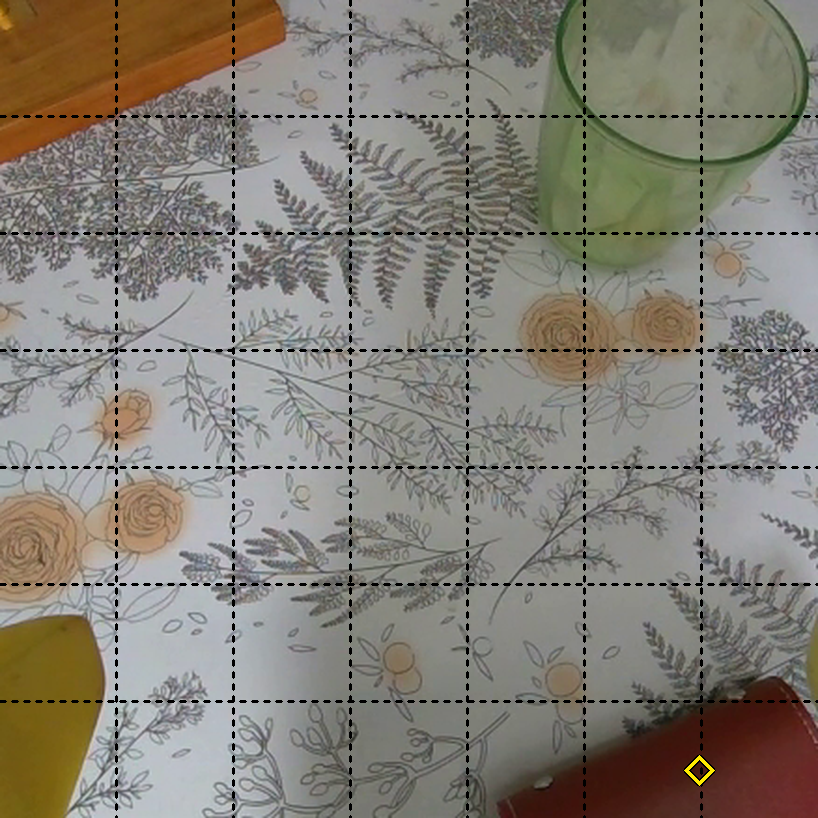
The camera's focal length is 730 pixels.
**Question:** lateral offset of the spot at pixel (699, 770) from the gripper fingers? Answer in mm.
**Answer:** About 78 mm right, I think.

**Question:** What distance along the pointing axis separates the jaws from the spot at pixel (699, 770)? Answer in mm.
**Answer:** Approximately 79 mm.

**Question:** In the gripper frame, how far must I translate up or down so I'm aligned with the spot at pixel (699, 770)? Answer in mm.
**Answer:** I'd say 135 mm down.

